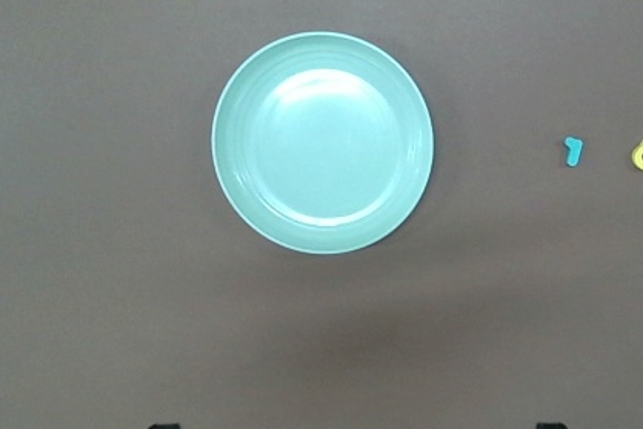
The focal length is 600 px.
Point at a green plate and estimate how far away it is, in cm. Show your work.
Pixel: (323, 139)
Endpoints: (213, 143), (433, 143)
Size in pixels = 433 − 213 = 220 px
Actual size ≈ 19.7 cm
Distance = focal length × actual size / size in pixels = 600 × 19.7 / 220 = 53.7 cm
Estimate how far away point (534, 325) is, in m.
0.59
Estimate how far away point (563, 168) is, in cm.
56.4
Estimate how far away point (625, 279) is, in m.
0.58
